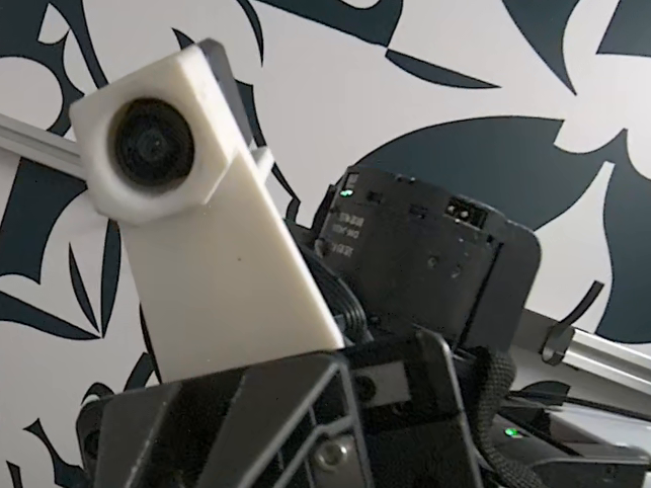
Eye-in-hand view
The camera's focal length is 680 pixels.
The point at <644, 432> vs the point at <404, 440>: how much deeper into the scene is the first in centimetres?
Answer: 15.4 cm
Depth of the point at <469, 252> from the viewer in centimetres?
Answer: 24.2 cm
i need the depth for the point at <634, 209>
Measure in centimetres.
Answer: 71.7 cm
Report the depth value at the point at <101, 331>. Measure in centimetres.
Answer: 67.5 cm
